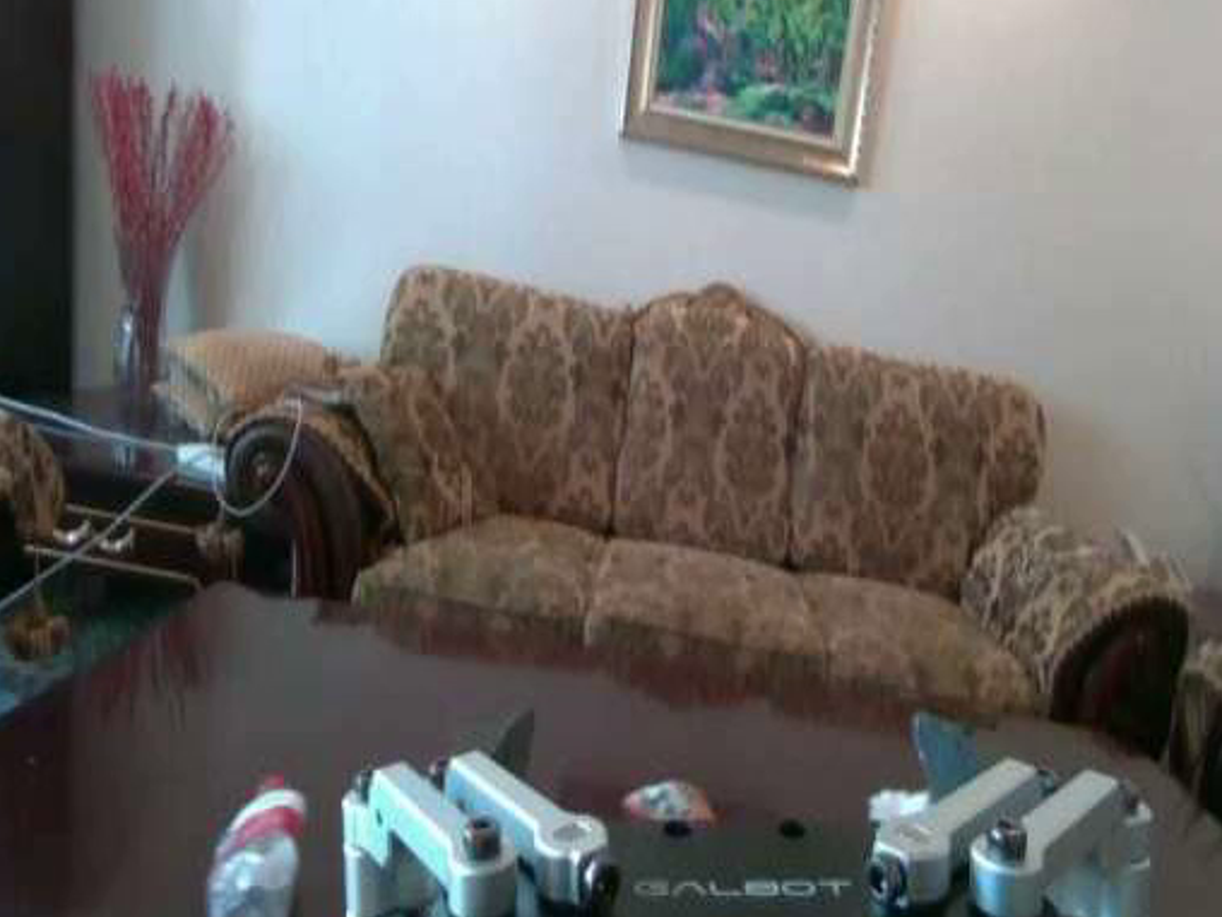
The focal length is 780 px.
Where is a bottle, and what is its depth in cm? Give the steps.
Pixel: (248, 894)
Endpoints: (215, 861), (296, 874)
Span in the image = √((296 − 215)² + (874 − 861)²) = 82 px
Actual span ≈ 7.0 cm
Depth = focal length × actual span ÷ span in the image = 780 × 7.0 ÷ 82 = 66.6 cm
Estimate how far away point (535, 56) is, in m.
2.623
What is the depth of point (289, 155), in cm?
265.6
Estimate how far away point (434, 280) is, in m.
2.421
